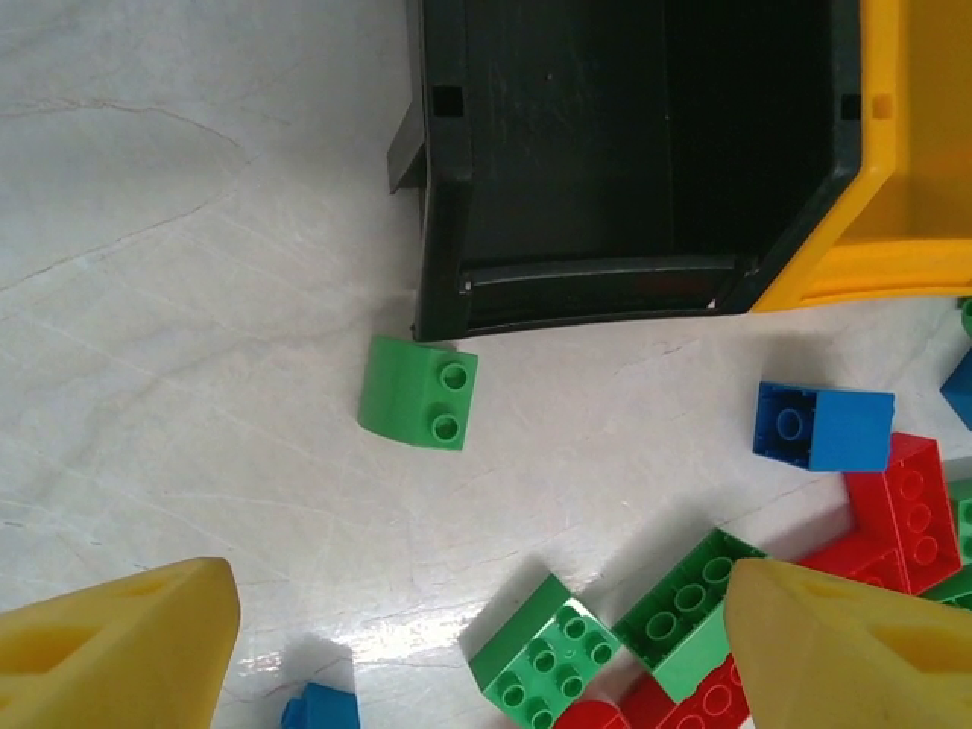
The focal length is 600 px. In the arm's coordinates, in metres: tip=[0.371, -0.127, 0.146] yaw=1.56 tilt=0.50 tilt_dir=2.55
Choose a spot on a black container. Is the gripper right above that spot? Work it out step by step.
Black container: at (615, 160)
Where the gripper would land: (378, 452)
Gap right in the image ≈ 0.091 m
Gap up in the image ≈ 0.107 m
Image right, in the arm's axes = (cos(yaw), sin(yaw)) = (cos(1.56), sin(1.56)) = (0.011, 1.000)
Image up, in the arm's axes = (-sin(yaw), cos(yaw)) = (-1.000, 0.011)
Move = gap right · image right + gap up · image up = 0.091 · (0.011, 1.000) + 0.107 · (-1.000, 0.011) = (-0.106, 0.092) m
New position = tip + move = (0.371, -0.127) + (-0.106, 0.092) = (0.265, -0.035) m
Distance to move = √((-0.106)² + 0.092²) = 0.140 m
Lined up (within 0.02 m)? 0.140 ≥ 0.02, so no
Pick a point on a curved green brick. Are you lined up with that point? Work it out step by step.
Curved green brick: at (416, 394)
Where the gripper would land: (378, 452)
Gap right in the image ≈ 0.009 m
Gap up in the image ≈ 0.023 m
Image right, in the arm's axes = (cos(yaw), sin(yaw)) = (cos(1.56), sin(1.56)) = (0.011, 1.000)
Image up, in the arm's axes = (-sin(yaw), cos(yaw)) = (-1.000, 0.011)
Move = gap right · image right + gap up · image up = 0.009 · (0.011, 1.000) + 0.023 · (-1.000, 0.011) = (-0.023, 0.009) m
New position = tip + move = (0.371, -0.127) + (-0.023, 0.009) = (0.348, -0.118) m
Distance to move = √((-0.023)² + 0.009²) = 0.025 m
Lined up (within 0.02 m)? 0.025 ≥ 0.02, so no
